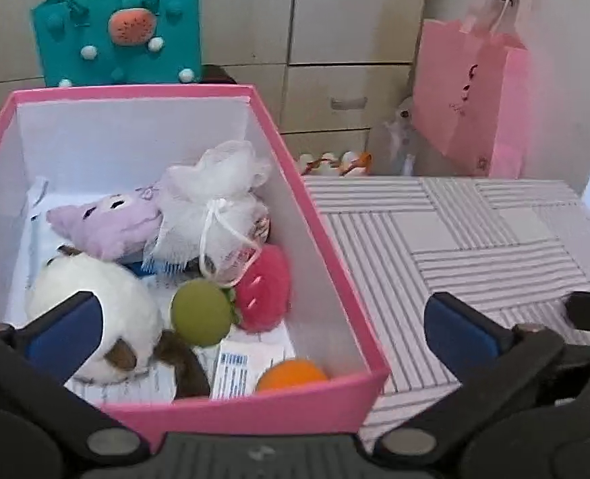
Range to the surface at column 434, row 436? -> Around 0.066 m
Does the surface at column 464, row 271 or the surface at column 358, row 75 sit farther from the camera? -> The surface at column 358, row 75
Find the depth of the surface at column 227, row 196. -> Around 0.324 m
Seen from the camera, which is farther off, the surface at column 263, row 324 or the surface at column 423, row 93? -> The surface at column 423, row 93
How far from the camera would you say the surface at column 237, row 269 is? -> Around 0.324 m
Can you estimate how far the surface at column 423, row 93 is from the surface at column 464, row 271? -> Around 0.721 m
